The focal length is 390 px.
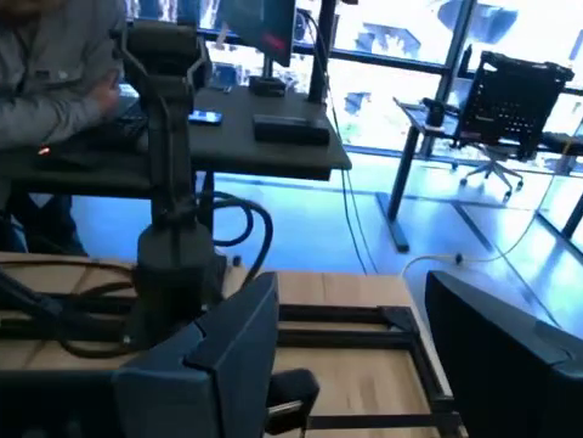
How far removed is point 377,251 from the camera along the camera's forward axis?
2.440 m

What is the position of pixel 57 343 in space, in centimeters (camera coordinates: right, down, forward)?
(-32.0, 17.1, 56.3)

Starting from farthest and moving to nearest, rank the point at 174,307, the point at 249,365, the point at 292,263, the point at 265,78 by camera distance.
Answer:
the point at 292,263
the point at 265,78
the point at 174,307
the point at 249,365

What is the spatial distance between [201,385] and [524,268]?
2.871 m

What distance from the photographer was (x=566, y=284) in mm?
2341

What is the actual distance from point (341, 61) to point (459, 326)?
3.812 m

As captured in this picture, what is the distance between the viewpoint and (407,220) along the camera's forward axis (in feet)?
9.319

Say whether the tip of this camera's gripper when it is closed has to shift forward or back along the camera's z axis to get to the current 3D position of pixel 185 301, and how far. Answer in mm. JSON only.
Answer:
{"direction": "forward", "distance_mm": 248}

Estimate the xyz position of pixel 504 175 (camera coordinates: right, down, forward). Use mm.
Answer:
(1998, -404, 3523)

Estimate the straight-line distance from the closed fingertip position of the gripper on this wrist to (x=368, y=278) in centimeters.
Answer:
67.8

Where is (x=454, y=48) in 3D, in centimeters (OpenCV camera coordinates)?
(152.6, -159.3, 354.2)

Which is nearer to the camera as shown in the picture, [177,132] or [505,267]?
[177,132]

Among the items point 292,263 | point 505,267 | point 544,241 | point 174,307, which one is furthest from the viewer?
point 544,241

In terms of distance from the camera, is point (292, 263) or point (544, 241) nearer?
point (292, 263)

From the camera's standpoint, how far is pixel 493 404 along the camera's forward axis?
2.77 inches

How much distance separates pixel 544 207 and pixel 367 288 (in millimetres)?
3215

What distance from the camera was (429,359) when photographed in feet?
1.910

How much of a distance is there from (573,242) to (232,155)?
2.994 m

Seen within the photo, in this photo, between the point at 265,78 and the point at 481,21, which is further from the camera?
the point at 481,21

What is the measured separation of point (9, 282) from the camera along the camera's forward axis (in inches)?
20.57

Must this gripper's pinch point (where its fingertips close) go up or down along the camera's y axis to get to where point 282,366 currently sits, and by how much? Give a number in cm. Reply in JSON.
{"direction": "down", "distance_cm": 19.3}

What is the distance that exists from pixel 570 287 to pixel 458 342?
2.829 metres

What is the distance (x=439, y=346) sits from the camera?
0.307 feet

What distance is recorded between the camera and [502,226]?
291.2 centimetres

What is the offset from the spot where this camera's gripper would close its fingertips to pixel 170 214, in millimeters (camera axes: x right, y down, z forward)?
(-137, -23, 290)

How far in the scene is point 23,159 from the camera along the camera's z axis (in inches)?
34.55

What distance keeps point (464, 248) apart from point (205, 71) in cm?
251.1
